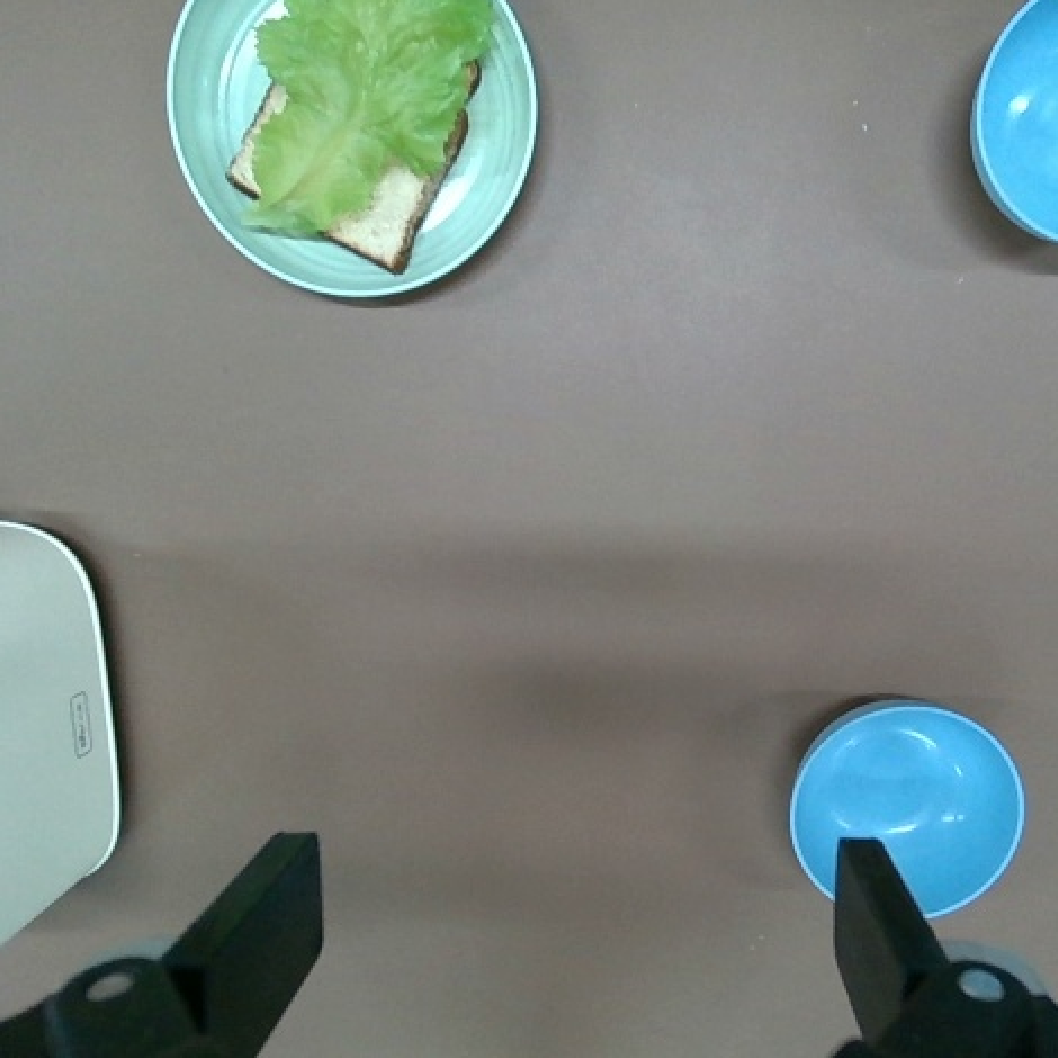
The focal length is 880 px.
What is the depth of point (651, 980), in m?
0.581
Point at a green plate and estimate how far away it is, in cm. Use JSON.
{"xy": [217, 79], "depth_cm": 48.0}
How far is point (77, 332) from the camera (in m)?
0.515
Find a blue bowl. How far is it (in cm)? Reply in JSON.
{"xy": [908, 775], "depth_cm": 54.3}
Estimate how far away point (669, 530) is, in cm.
52.9
